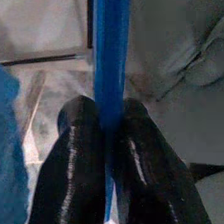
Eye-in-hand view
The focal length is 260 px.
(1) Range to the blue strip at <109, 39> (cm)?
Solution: approx. 6.9 centimeters
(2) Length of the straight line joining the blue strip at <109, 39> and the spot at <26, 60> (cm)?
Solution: approx. 82.0 centimeters
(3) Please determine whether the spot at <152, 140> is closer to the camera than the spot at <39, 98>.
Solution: yes
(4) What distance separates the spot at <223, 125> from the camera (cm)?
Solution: approx. 51.7 centimeters
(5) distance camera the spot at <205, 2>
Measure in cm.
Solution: approx. 45.6 centimeters
